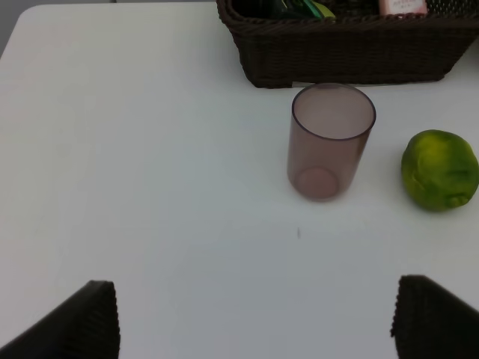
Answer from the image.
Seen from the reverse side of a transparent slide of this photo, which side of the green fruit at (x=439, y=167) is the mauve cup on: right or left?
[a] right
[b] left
[a] right
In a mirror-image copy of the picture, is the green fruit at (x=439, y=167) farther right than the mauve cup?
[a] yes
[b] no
[b] no
